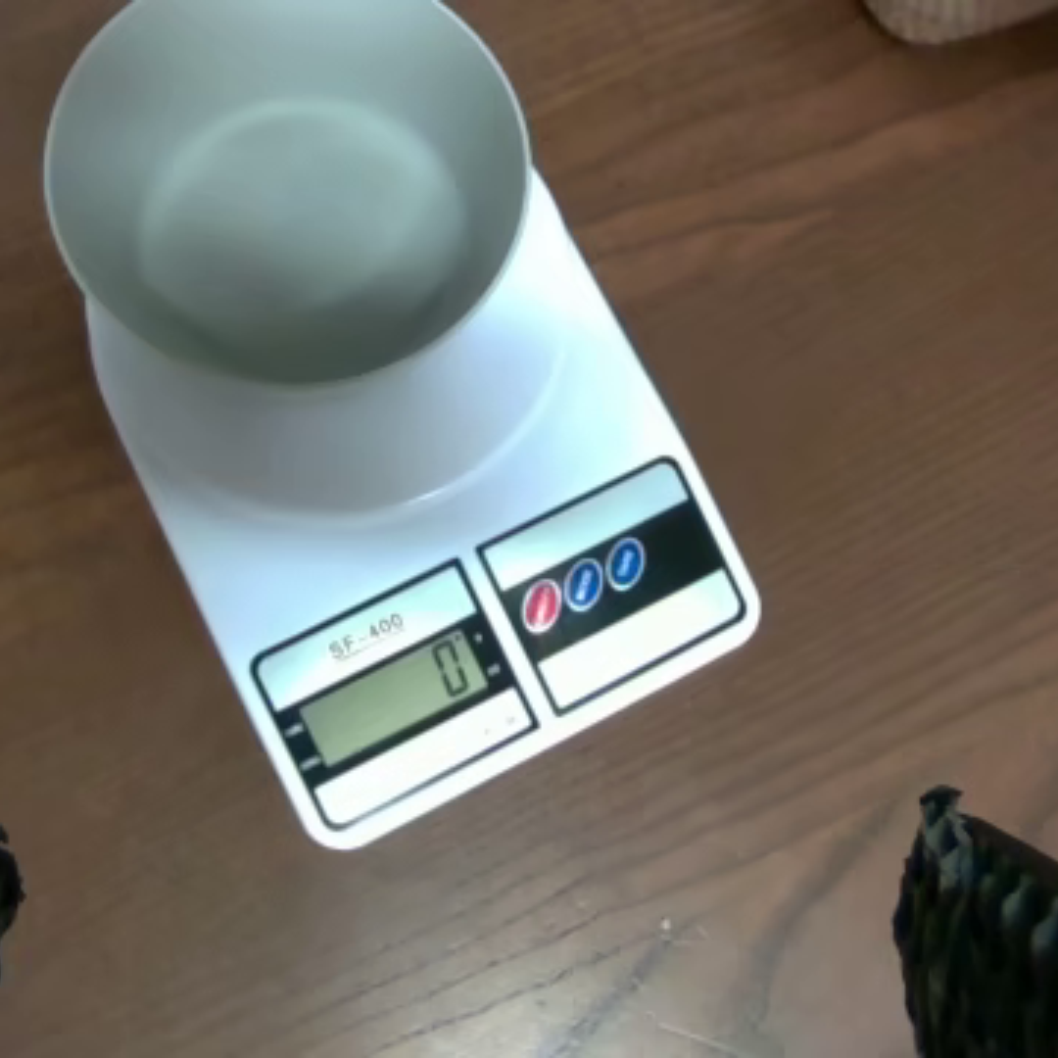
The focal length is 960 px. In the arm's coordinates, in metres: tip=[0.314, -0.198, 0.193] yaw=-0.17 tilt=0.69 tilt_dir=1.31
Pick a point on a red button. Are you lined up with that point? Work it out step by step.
Red button: pixel (545, 598)
Going straight down, the gripper lands at: (406, 793)
Gap right in the image: about 0.040 m
Gap up in the image: about 0.057 m
Image right, in the arm's axes = (cos(yaw), sin(yaw)) = (cos(-0.17), sin(-0.17)) = (0.986, -0.169)
Image up, in the arm's axes = (-sin(yaw), cos(yaw)) = (0.169, 0.986)
Move = gap right * image right + gap up * image up = 0.040 * (0.986, -0.169) + 0.057 * (0.169, 0.986) = (0.049, 0.049) m
Goal = tip + move = (0.314, -0.198) + (0.049, 0.049) = (0.363, -0.149) m
Length of the move = sqrt(0.049^2 + 0.049^2) = 0.069 m
Lined up (within 0.02 m)? 0.069 >= 0.02, so no
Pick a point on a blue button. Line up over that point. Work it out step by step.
Blue button: pixel (627, 553)
Going straight down, the gripper lands at: (406, 793)
Gap right in the image: about 0.065 m
Gap up in the image: about 0.070 m
Image right, in the arm's axes = (cos(yaw), sin(yaw)) = (cos(-0.17), sin(-0.17)) = (0.986, -0.169)
Image up, in the arm's axes = (-sin(yaw), cos(yaw)) = (0.169, 0.986)
Move = gap right * image right + gap up * image up = 0.065 * (0.986, -0.169) + 0.070 * (0.169, 0.986) = (0.076, 0.058) m
Goal = tip + move = (0.314, -0.198) + (0.076, 0.058) = (0.390, -0.140) m
Length of the move = sqrt(0.076^2 + 0.058^2) = 0.096 m
Lined up already (within 0.02 m)? 0.096 >= 0.02, so no
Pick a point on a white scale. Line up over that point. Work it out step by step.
White scale: pixel (451, 542)
Going straight down, the gripper lands at: (406, 793)
Gap right in the image: about 0.011 m
Gap up in the image: about 0.072 m
Image right, in the arm's axes = (cos(yaw), sin(yaw)) = (cos(-0.17), sin(-0.17)) = (0.986, -0.169)
Image up, in the arm's axes = (-sin(yaw), cos(yaw)) = (0.169, 0.986)
Move = gap right * image right + gap up * image up = 0.011 * (0.986, -0.169) + 0.072 * (0.169, 0.986) = (0.023, 0.069) m
Goal = tip + move = (0.314, -0.198) + (0.023, 0.069) = (0.337, -0.129) m
Length of the move = sqrt(0.023^2 + 0.069^2) = 0.073 m
Lined up already (within 0.02 m)? 0.073 >= 0.02, so no
